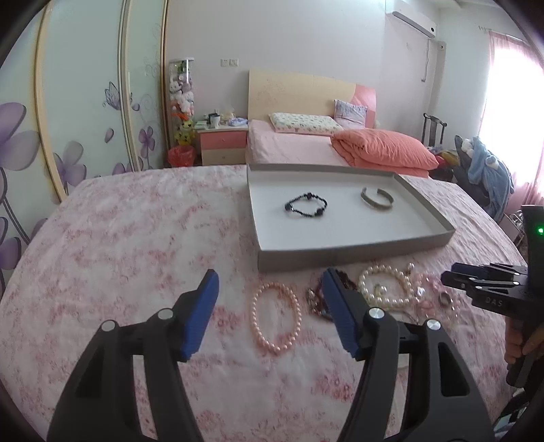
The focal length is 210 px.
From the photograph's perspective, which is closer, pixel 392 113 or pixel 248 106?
pixel 248 106

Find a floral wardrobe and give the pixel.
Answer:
(68, 118)

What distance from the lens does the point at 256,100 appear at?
1849 mm

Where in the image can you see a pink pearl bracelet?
(275, 317)

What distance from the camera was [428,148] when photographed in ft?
6.209

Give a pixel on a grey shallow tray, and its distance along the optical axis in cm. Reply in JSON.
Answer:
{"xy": [354, 253], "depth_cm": 21.8}

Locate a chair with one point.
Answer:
(475,191)

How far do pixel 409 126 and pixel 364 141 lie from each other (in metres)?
2.044

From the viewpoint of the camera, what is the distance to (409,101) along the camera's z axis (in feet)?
6.734

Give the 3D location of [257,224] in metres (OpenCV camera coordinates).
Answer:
(-0.018, 0.003, 0.278)

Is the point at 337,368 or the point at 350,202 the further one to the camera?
the point at 350,202

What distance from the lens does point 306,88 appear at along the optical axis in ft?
6.009

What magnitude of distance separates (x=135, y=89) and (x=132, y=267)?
160.5cm

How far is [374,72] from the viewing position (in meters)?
1.797

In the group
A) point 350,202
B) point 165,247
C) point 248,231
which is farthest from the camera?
point 350,202

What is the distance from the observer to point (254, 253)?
0.784 ft

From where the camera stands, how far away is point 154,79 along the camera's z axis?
1.348m

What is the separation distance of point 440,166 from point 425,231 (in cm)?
221.6

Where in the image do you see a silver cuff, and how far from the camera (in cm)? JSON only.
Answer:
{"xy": [377, 199], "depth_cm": 35.4}

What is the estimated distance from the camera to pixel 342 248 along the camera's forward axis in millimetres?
208

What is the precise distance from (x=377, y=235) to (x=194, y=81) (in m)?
2.208

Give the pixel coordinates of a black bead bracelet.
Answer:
(306, 206)

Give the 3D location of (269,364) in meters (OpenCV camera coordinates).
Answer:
(-0.002, 0.116, 0.141)
